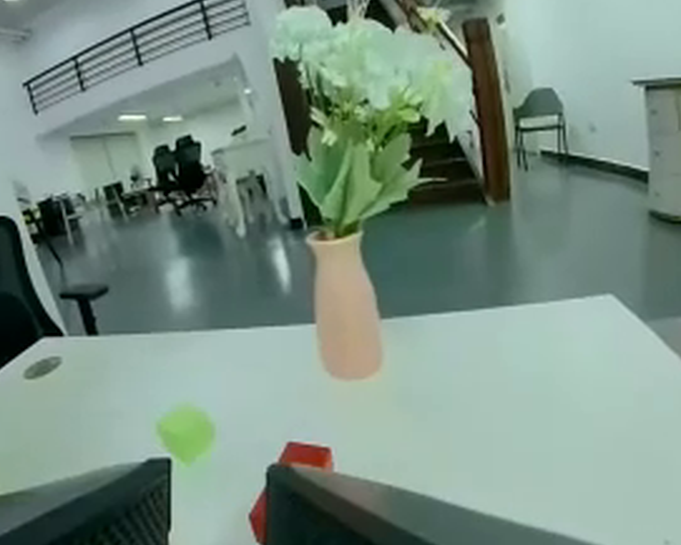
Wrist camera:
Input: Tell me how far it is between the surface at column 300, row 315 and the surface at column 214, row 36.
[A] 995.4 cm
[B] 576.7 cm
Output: [B] 576.7 cm
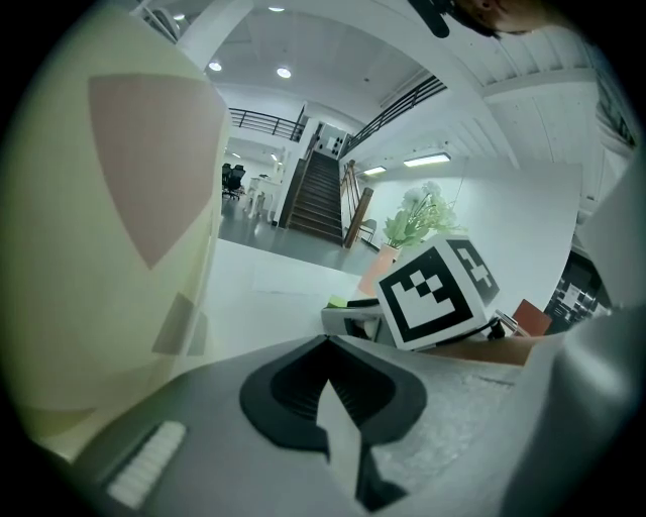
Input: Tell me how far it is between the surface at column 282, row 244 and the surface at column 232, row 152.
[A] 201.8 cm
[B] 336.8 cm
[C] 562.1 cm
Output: [C] 562.1 cm
